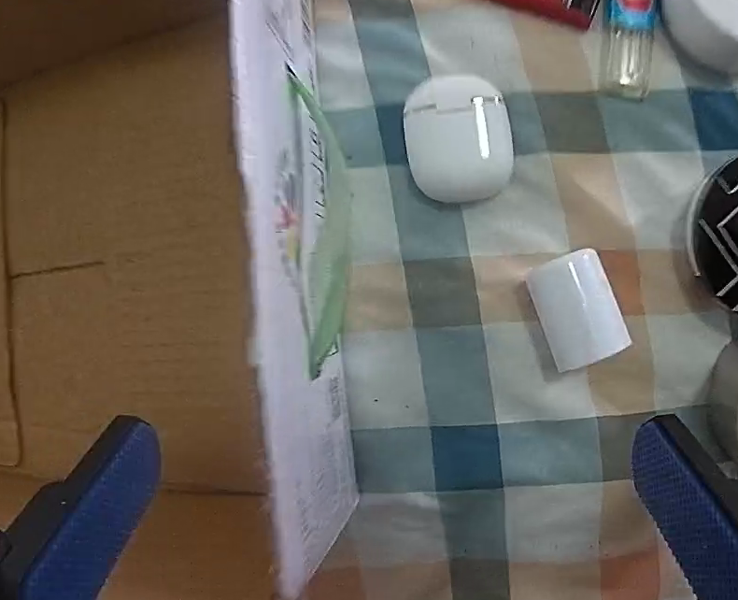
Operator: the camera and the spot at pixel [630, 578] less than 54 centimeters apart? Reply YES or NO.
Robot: YES
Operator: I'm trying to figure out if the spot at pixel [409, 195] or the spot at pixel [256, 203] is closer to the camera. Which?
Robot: The spot at pixel [256, 203]
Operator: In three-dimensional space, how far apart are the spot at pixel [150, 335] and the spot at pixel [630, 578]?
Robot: 25.9 centimeters
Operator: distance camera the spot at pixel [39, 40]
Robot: 24.9 centimeters
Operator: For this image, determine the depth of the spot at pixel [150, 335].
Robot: 27.1 centimeters
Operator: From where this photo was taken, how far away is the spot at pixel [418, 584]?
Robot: 24.9 centimeters
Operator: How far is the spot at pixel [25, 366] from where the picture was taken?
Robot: 28.9 centimeters
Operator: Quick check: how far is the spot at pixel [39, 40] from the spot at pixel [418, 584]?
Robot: 33.7 centimeters
